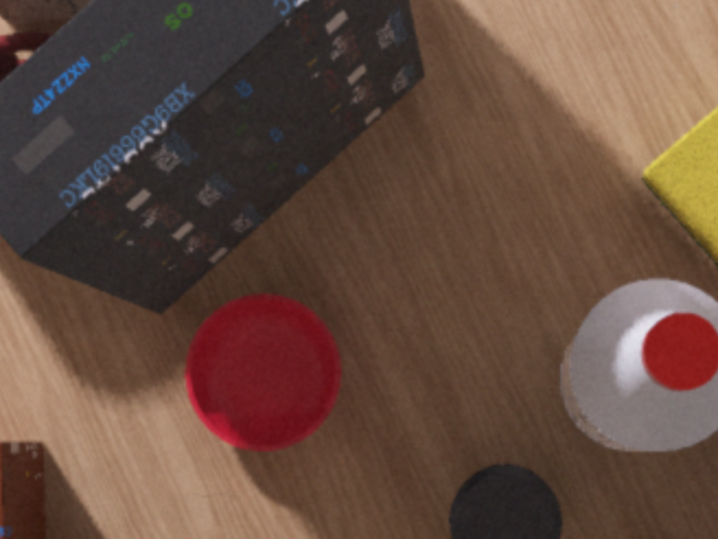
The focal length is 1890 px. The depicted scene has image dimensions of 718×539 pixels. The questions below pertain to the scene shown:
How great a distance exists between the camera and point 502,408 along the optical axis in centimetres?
102.4

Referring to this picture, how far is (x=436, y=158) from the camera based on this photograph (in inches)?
40.93

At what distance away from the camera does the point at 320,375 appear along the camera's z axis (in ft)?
3.365

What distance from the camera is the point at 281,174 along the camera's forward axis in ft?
3.190

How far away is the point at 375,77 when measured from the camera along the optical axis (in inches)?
37.39
